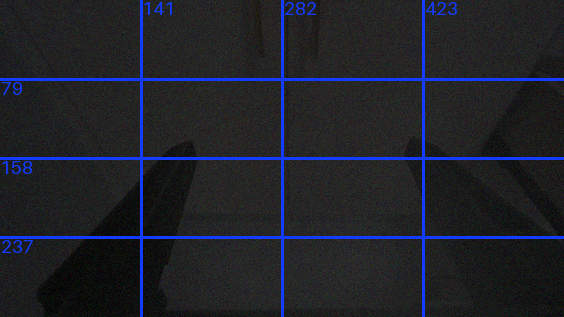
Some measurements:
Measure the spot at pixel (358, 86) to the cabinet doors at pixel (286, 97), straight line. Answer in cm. Approx. 11.3 centimetres
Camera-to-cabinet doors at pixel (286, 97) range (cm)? Approx. 45.9 centimetres
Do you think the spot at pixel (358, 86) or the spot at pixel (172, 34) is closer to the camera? The spot at pixel (172, 34)
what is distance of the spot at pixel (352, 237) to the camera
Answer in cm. Approx. 75.9 centimetres
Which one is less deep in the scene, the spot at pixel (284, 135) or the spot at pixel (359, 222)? The spot at pixel (284, 135)
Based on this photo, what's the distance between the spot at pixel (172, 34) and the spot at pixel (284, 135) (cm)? Approx. 23.5 centimetres
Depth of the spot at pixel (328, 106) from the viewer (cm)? Approx. 47.5 centimetres
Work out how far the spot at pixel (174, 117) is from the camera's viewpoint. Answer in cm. Approx. 48.8 centimetres
